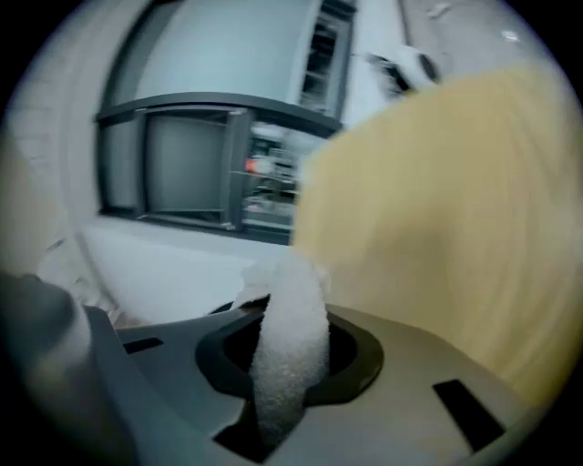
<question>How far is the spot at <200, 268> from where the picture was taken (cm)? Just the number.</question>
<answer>76.7</answer>
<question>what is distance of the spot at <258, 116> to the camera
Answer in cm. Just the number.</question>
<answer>76.0</answer>
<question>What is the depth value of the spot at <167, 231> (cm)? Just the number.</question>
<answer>81.6</answer>
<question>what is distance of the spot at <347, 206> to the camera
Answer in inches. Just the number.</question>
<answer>8.4</answer>
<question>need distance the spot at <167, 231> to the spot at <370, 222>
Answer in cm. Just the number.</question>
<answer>121.3</answer>
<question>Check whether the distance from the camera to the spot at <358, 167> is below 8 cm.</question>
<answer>nope</answer>
